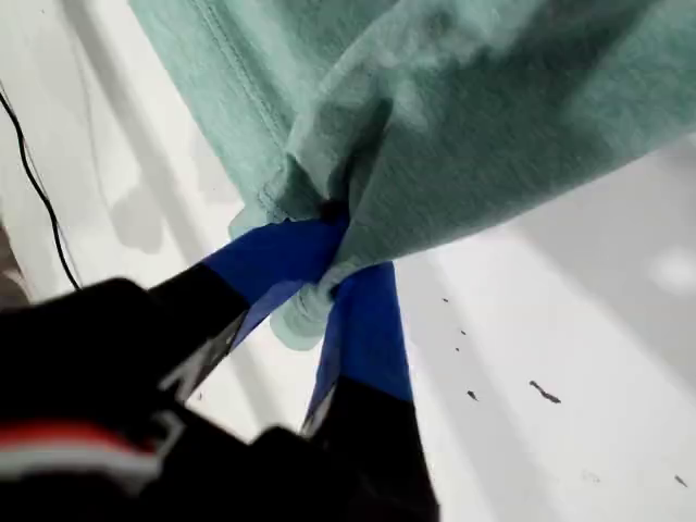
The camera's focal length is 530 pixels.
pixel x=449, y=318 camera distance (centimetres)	19.6
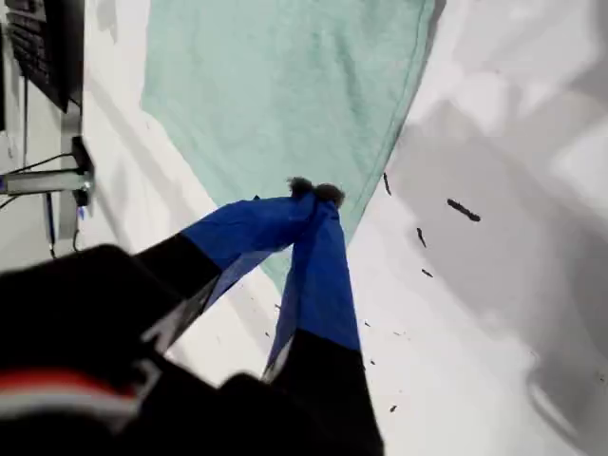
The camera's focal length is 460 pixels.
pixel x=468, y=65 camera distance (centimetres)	17.5
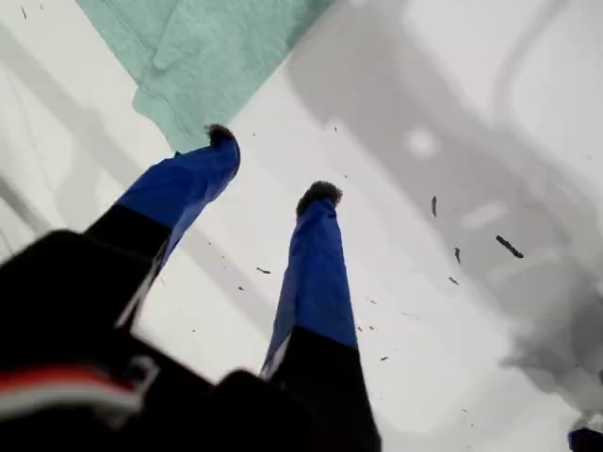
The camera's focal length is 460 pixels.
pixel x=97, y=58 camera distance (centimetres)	28.3
